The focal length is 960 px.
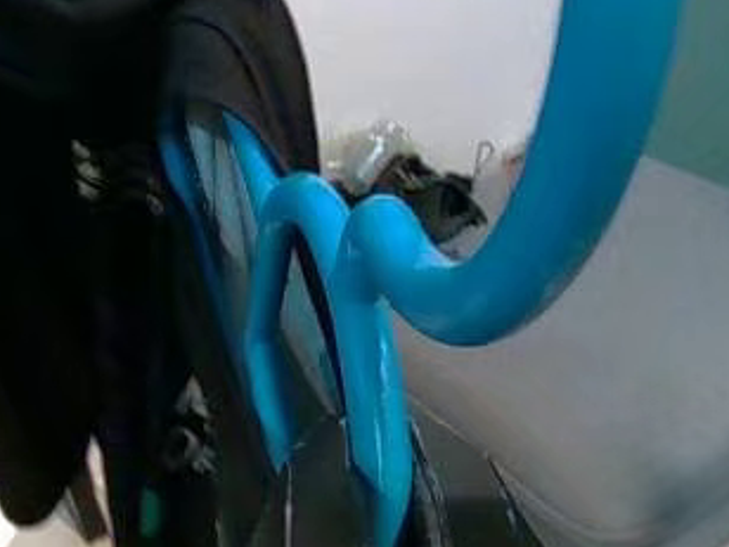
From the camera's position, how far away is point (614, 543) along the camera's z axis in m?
0.842

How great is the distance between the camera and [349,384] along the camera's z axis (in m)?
0.086

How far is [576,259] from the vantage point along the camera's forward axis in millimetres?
66

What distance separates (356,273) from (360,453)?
0.051 feet

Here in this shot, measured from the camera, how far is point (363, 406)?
0.084 meters

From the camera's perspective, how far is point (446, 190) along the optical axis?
114.4 centimetres

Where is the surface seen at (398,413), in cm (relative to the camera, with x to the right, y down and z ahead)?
(0.3, 1.2, 8.4)

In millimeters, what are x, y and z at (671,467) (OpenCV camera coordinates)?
(271, 173, 869)

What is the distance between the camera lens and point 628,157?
65 millimetres

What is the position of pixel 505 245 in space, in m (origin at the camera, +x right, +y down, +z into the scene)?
(0.009, -0.002, 0.067)

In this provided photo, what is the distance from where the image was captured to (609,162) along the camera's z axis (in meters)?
0.065

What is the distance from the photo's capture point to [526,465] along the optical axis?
888 mm

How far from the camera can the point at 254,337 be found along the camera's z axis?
0.414 ft
